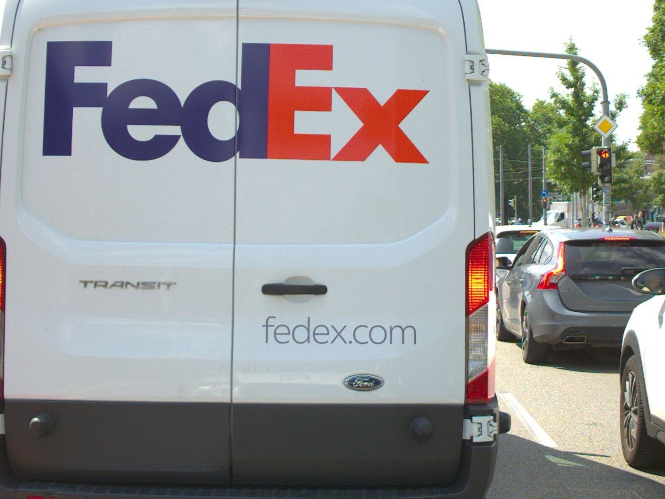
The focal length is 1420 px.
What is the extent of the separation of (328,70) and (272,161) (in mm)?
401

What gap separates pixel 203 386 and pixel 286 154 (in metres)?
0.89

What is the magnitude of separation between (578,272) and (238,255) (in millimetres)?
9788

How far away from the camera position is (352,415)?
16.7ft

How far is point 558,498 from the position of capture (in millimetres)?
7982

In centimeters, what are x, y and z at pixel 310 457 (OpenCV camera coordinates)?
(-8, 74, 512)

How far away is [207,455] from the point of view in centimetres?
520

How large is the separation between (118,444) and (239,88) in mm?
1350

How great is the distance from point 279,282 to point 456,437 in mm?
847

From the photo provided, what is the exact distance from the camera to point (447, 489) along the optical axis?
16.8 feet

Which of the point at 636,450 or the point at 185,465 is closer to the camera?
the point at 185,465

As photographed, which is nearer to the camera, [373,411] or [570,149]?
[373,411]

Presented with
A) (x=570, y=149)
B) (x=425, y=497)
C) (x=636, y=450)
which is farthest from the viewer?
(x=570, y=149)

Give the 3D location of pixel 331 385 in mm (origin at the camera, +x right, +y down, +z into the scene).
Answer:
(-5, 486, 5137)

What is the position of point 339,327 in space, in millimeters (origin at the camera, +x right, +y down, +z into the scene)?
(26, 281, 5164)

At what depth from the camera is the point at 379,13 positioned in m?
5.26

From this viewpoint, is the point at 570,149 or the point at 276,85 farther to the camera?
the point at 570,149

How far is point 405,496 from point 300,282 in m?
0.85

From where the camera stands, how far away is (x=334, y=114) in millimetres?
5187

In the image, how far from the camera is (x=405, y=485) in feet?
16.9

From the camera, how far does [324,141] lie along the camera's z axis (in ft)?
17.0

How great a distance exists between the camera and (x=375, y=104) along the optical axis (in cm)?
519

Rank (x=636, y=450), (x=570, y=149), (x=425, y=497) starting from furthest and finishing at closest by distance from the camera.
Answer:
(x=570, y=149)
(x=636, y=450)
(x=425, y=497)
